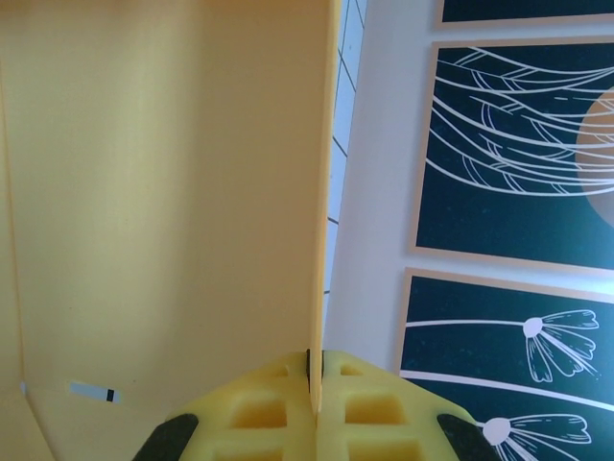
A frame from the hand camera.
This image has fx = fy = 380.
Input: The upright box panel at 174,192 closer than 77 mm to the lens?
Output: no
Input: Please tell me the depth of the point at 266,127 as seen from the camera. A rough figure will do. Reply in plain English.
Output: The camera is 106 mm from the point at 266,127.
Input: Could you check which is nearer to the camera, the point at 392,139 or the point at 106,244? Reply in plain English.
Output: I'd say the point at 106,244.
